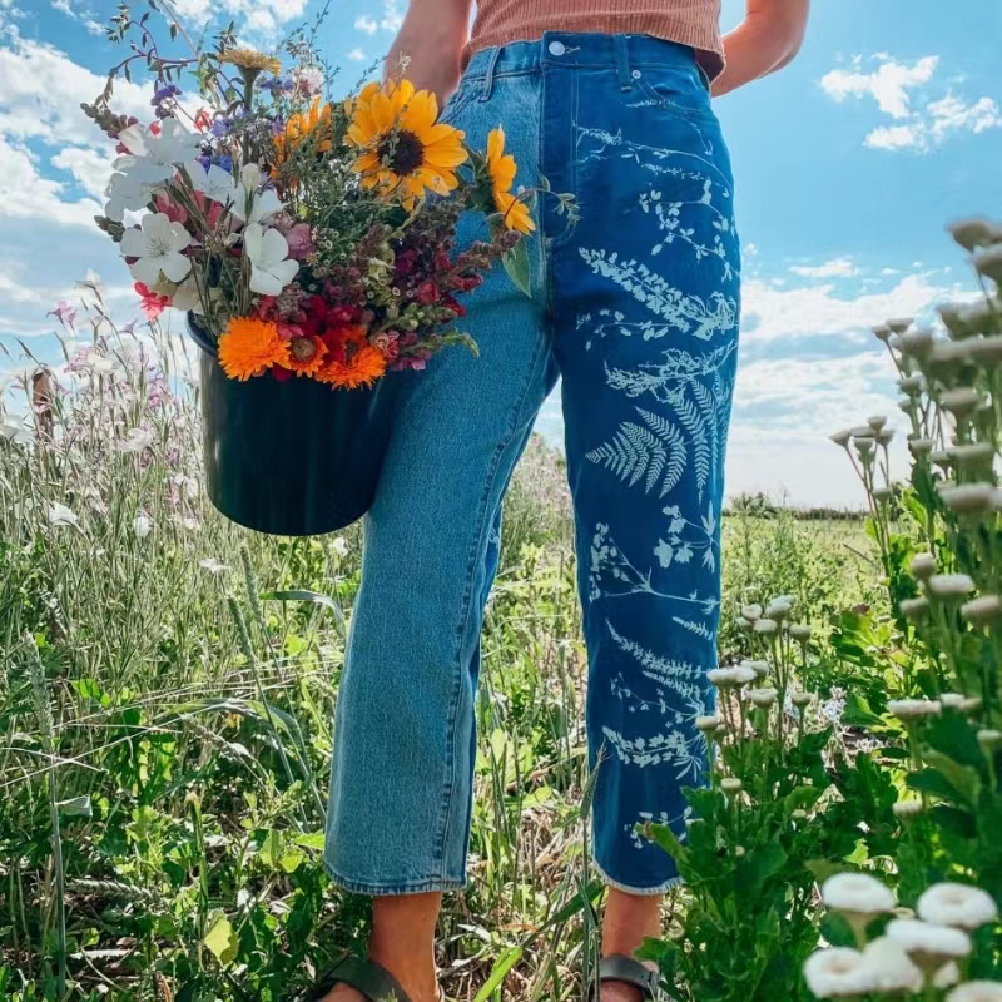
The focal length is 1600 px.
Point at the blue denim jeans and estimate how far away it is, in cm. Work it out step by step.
Location: (619, 470)
Opposite edges: (462, 883), (650, 38)
Size in pixels = sqrt((650 - 462)**2 + (883 - 38)**2) = 866 px
Actual size ~ 97.8 cm
Distance from the camera = focal length * actual size / size in pixels = 1600 * 97.8 / 866 = 180.7 cm
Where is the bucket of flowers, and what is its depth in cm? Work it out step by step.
Location: (301, 263)
Opposite edges: (271, 56), (338, 526)
Size in pixels = sqrt((338 - 271)**2 + (526 - 56)**2) = 475 px
Actual size ~ 48.1 cm
Distance from the camera = focal length * actual size / size in pixels = 1600 * 48.1 / 475 = 162.0 cm
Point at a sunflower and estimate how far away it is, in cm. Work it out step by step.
Location: (405, 143)
Opposite edges: (363, 90), (445, 194)
Size in pixels = sqrt((445 - 363)**2 + (194 - 90)**2) = 132 px
Actual size ~ 13.3 cm
Distance from the camera = focal length * actual size / size in pixels = 1600 * 13.3 / 132 = 161.2 cm
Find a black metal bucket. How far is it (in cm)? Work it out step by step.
Location: (291, 447)
Opposite edges: (203, 415), (376, 480)
Size in pixels = sqrt((376 - 203)**2 + (480 - 415)**2) = 185 px
Actual size ~ 19.8 cm
Distance from the camera = focal length * actual size / size in pixels = 1600 * 19.8 / 185 = 171.2 cm
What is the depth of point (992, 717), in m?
1.09
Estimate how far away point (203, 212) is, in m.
1.59
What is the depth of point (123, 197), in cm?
158.4
